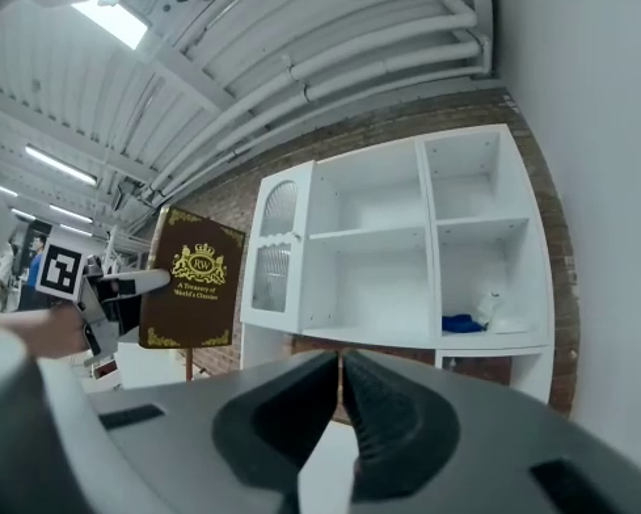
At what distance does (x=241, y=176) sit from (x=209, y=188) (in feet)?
2.095

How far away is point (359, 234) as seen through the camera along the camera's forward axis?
0.600 meters

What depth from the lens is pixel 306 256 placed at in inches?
26.59

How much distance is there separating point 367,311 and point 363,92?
4.038 ft

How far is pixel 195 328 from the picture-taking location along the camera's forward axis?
0.989ft

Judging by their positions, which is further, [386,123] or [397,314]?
[386,123]

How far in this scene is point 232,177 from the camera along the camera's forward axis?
1.783 meters

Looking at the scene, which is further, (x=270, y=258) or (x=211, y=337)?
(x=270, y=258)

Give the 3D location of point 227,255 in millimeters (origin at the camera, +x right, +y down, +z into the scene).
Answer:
(-175, -3, 355)

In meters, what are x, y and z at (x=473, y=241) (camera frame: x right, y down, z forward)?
(0.516, -0.049, 0.552)

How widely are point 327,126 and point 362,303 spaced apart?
1.249 metres

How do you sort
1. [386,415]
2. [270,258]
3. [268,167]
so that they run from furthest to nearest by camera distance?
[268,167] → [270,258] → [386,415]

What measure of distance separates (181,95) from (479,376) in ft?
9.147

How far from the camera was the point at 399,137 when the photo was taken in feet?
3.132

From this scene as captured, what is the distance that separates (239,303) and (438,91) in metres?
1.913

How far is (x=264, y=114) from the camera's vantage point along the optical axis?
1.183 metres

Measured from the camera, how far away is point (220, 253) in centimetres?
34.5

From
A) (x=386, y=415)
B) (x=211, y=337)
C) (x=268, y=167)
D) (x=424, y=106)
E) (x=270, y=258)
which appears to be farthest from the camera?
(x=268, y=167)

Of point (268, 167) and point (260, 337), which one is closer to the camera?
point (260, 337)

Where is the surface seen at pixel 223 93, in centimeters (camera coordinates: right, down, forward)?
(-85.0, -136.8, 130.2)

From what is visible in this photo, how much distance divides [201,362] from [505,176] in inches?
85.38

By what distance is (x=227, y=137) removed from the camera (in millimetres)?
1410

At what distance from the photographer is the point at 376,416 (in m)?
0.072
